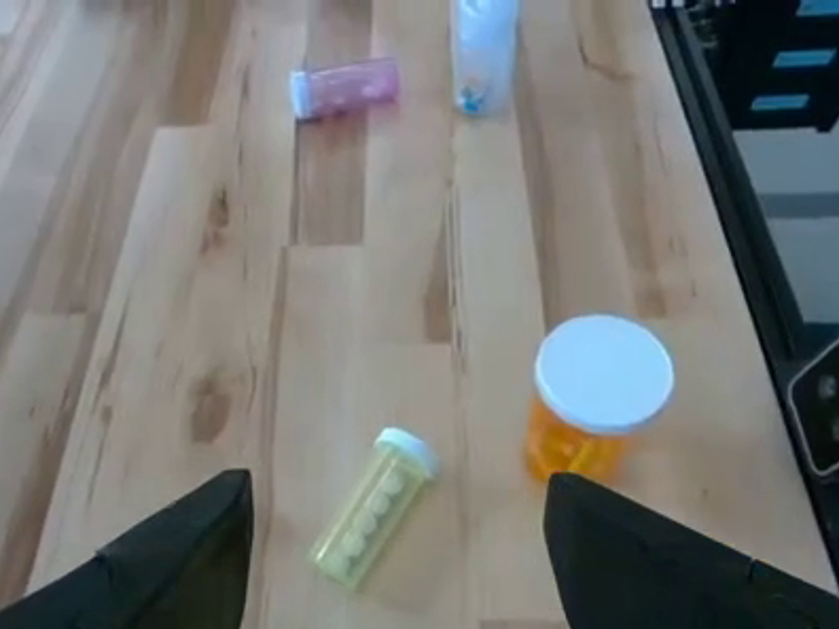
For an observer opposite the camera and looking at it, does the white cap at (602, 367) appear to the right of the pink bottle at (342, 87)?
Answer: No.
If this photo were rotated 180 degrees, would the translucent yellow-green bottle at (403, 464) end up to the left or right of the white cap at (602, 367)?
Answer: Right.
